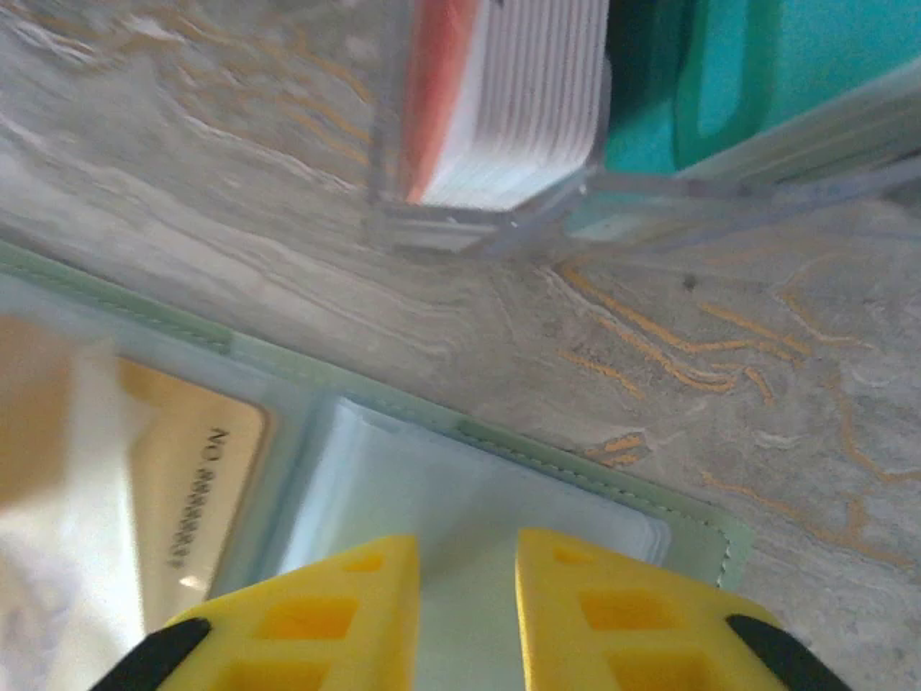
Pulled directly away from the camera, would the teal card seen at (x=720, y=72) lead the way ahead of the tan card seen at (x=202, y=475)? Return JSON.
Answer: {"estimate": "no"}
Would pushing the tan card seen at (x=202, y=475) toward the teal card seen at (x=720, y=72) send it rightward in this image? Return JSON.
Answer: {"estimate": "yes"}
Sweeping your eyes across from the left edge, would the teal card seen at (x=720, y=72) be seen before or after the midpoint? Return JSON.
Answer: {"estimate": "after"}
